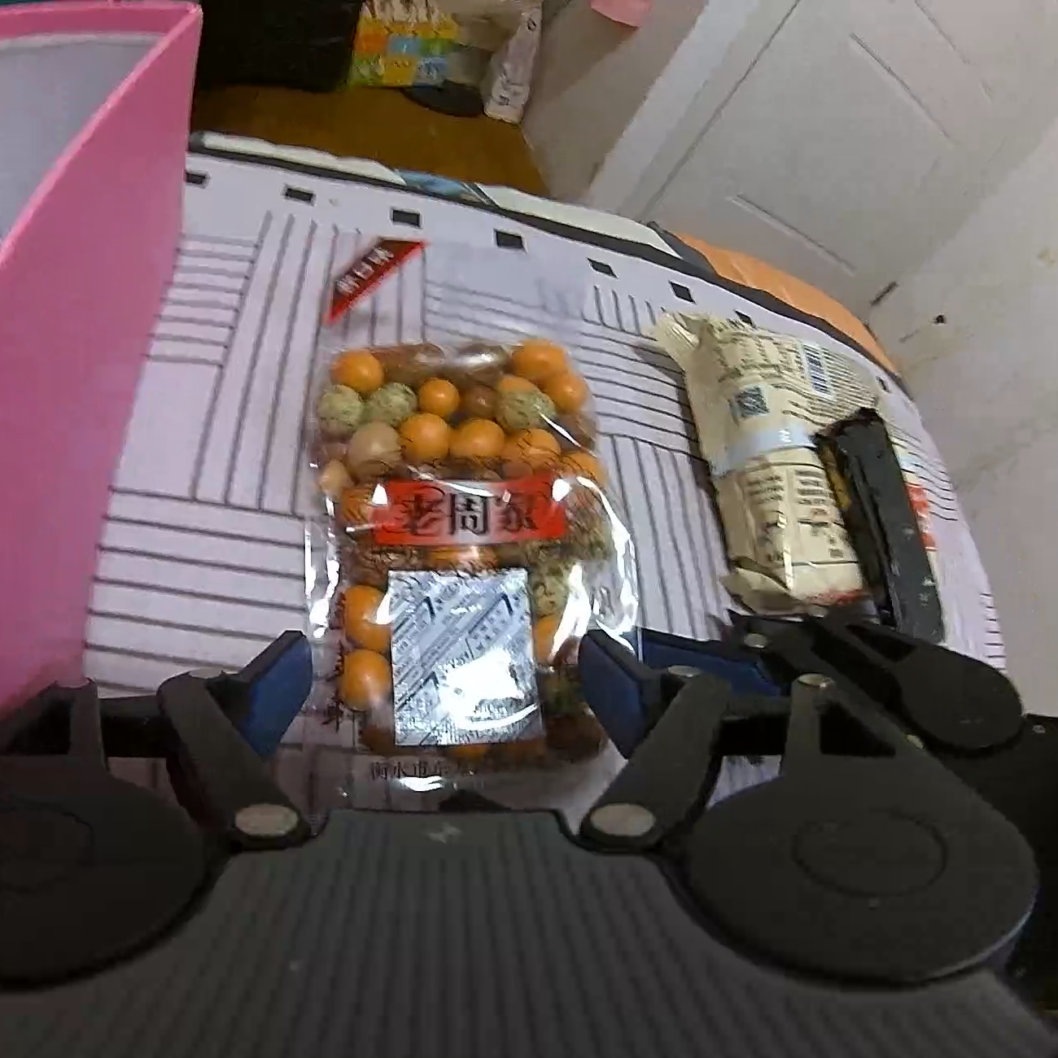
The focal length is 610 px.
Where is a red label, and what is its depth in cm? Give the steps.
Pixel: (413, 512)
Endpoints: (372, 514), (563, 508)
Span in pixels = sqrt((563 - 372)**2 + (514 - 508)**2) = 191 px
Physical span ~ 5.5 cm
Depth = focal length * physical span / span in pixels = 610 * 5.5 / 191 = 17.6 cm
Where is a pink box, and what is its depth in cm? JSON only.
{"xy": [46, 119], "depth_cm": 15.3}
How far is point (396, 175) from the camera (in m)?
0.322
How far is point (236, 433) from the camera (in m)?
0.189
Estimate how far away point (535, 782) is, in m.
0.161
